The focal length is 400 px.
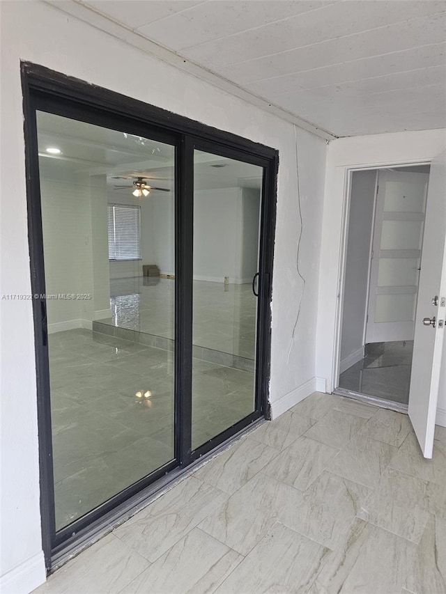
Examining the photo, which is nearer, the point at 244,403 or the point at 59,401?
the point at 59,401

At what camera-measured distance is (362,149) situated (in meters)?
3.20

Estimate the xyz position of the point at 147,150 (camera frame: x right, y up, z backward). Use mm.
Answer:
(-423, 822, -2223)

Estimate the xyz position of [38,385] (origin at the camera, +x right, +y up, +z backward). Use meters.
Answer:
(-0.71, -0.34, -1.54)

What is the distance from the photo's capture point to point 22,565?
152cm

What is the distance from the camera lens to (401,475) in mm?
2357

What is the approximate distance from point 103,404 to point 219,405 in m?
0.85

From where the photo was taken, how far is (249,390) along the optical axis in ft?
10.2

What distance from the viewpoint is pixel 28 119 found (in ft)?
4.66

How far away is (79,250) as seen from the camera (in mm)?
2424

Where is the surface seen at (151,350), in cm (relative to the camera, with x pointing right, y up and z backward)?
(-55, -41, -306)

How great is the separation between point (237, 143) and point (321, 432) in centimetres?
205

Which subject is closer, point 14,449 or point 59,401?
point 14,449

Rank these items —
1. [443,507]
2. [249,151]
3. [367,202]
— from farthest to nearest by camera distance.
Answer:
[367,202], [249,151], [443,507]

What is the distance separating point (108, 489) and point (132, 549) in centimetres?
45

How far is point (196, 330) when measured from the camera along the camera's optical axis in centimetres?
281

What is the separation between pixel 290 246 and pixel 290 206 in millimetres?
302

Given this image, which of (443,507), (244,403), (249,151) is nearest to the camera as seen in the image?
(443,507)

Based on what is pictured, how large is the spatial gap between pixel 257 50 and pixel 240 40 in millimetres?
116

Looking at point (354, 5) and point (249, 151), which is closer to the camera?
point (354, 5)

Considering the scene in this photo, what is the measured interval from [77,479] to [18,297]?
1.27 meters

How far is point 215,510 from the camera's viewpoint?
203cm

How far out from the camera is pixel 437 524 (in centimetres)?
195
